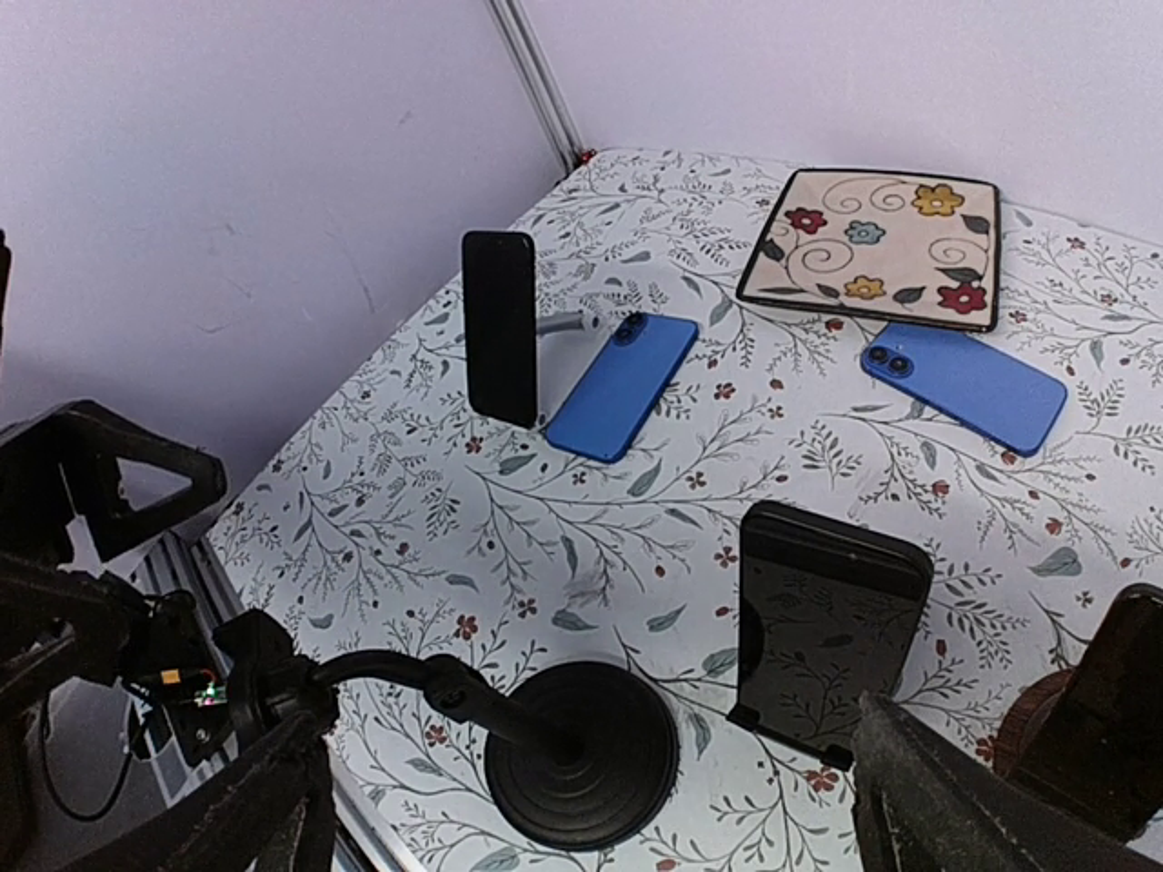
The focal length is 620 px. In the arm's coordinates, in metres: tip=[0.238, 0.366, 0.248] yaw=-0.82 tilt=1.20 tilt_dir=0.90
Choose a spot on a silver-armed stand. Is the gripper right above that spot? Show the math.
Silver-armed stand: pixel (566, 322)
Going straight down, the gripper lands at: (756, 832)
Gap right in the picture ≈ -0.088 m
Gap up in the picture ≈ 0.387 m
Picture right, in the arm's axes = (cos(yaw), sin(yaw)) = (cos(-0.82), sin(-0.82)) = (0.682, -0.731)
Picture up, in the arm's axes = (-sin(yaw), cos(yaw)) = (0.731, 0.682)
Move = gap right × picture right + gap up × picture up = -0.088 × (0.682, -0.731) + 0.387 × (0.731, 0.682) = (0.223, 0.328) m
Target = tip + move = (0.238, 0.366) + (0.223, 0.328) = (0.461, 0.694) m
Length of the move = √(0.223² + 0.328²) = 0.397 m
Lined up (within 0.02 m)? 0.397 ≥ 0.02, so no
